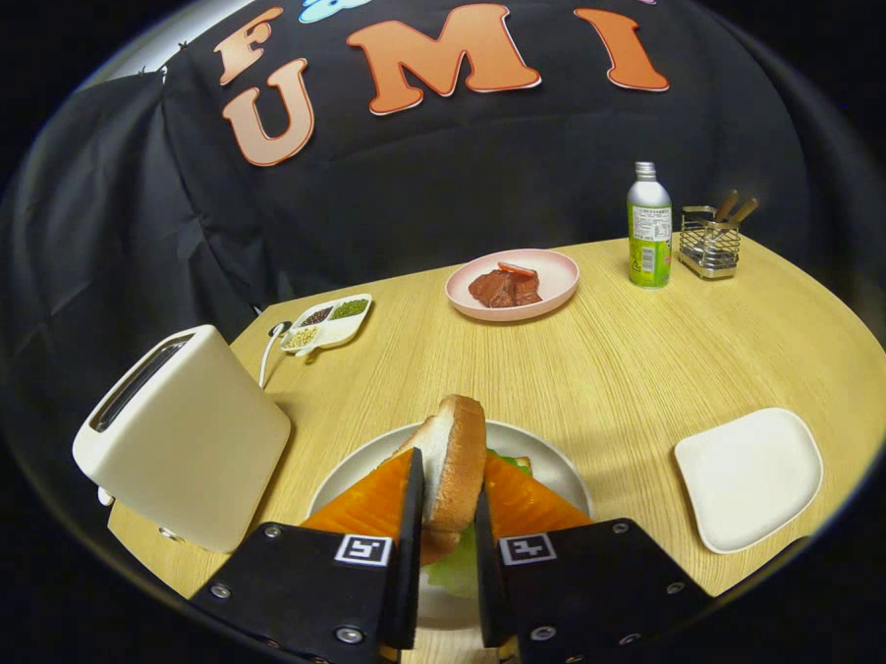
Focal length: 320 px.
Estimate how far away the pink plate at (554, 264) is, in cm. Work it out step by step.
Actual size ~ 21.3 cm
Edges: (447, 293), (578, 277)
Size in the image = sqrt((578 - 447)**2 + (293 - 277)**2) = 132 px
Depth = focal length * actual size / size in the image = 320 * 21.3 / 132 = 51.6 cm
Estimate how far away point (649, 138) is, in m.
0.481
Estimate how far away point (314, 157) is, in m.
0.648
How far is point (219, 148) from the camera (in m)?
0.650
